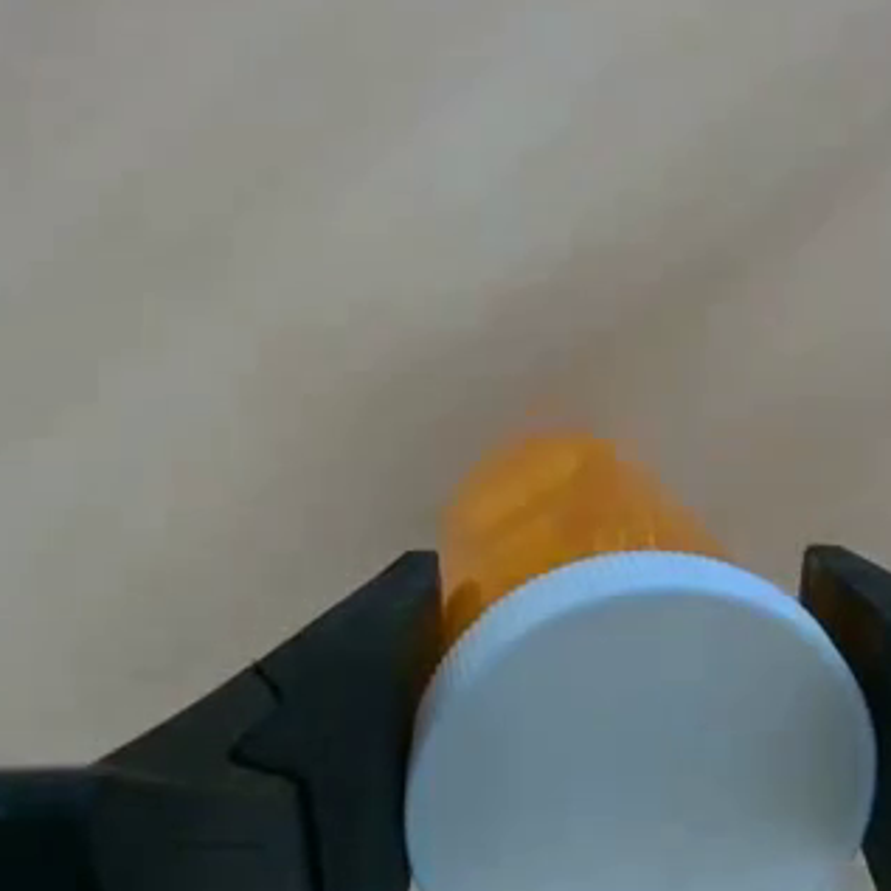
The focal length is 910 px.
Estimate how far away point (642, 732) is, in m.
0.08
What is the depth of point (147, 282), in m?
0.15
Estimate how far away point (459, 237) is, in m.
0.15
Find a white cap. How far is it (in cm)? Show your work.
Pixel: (642, 782)
Edge pixels: (417, 743), (872, 743)
Size in pixels = 872 - 417 = 455 px
Physical size ~ 4.0 cm
Depth = focal length * physical size / size in pixels = 910 * 4.0 / 455 = 8.0 cm
